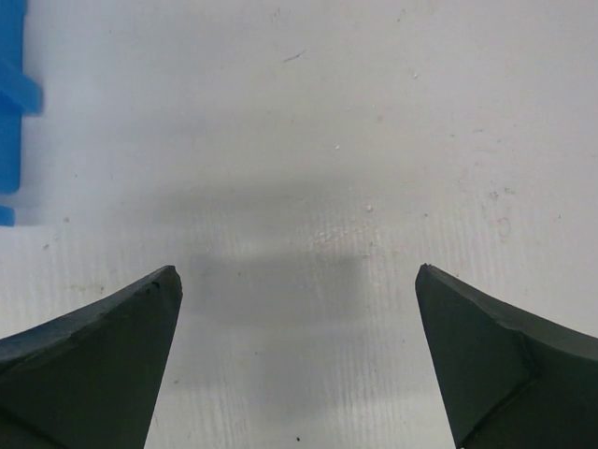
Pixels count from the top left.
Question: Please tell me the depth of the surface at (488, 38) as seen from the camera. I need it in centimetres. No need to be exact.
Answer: I'd estimate 23 cm.

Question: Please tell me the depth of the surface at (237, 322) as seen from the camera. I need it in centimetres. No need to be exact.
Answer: Looks like 21 cm.

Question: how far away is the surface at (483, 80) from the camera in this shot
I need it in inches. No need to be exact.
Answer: Maybe 9 in.

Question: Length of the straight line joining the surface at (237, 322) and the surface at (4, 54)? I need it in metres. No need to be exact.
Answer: Around 0.17 m.

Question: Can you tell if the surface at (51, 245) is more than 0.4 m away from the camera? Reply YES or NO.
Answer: NO.

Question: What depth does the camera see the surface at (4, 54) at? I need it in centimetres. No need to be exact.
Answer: Roughly 19 cm from the viewpoint.

